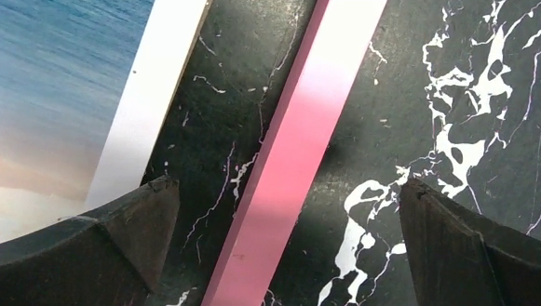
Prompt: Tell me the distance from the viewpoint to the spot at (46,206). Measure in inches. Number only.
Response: 6.5

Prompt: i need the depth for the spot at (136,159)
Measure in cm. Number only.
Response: 16.4

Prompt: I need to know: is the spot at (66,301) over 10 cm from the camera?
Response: no

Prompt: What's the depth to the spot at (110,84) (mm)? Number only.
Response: 155

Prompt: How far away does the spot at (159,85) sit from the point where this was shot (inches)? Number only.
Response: 6.2

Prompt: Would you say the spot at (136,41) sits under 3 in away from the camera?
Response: no

